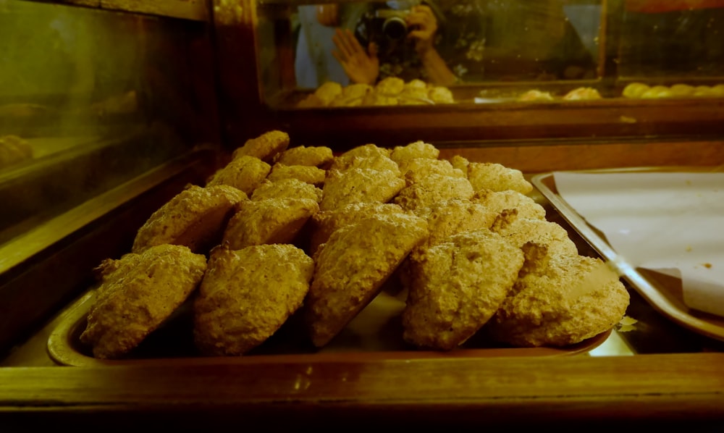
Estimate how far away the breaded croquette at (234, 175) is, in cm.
66.5
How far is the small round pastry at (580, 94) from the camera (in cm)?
99.9
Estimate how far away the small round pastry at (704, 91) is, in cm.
98.0
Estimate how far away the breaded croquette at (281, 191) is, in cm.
58.1
